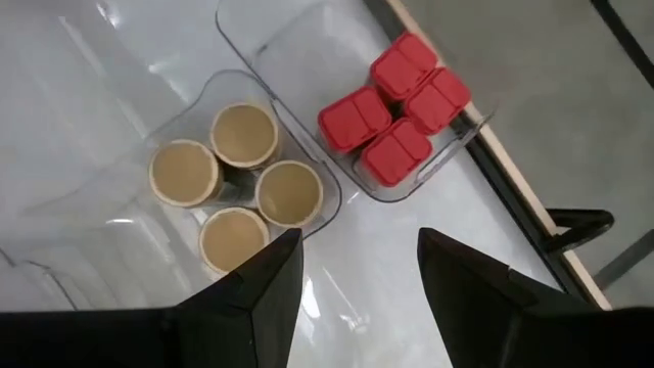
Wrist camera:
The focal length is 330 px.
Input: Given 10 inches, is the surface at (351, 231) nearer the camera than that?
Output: no
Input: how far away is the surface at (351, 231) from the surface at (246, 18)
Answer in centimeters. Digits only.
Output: 29.4
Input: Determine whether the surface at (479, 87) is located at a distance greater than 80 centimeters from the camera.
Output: yes
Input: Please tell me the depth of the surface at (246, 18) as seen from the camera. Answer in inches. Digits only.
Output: 16.2
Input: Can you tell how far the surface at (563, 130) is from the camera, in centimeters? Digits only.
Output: 139.9
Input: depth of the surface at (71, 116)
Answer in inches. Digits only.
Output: 15.1
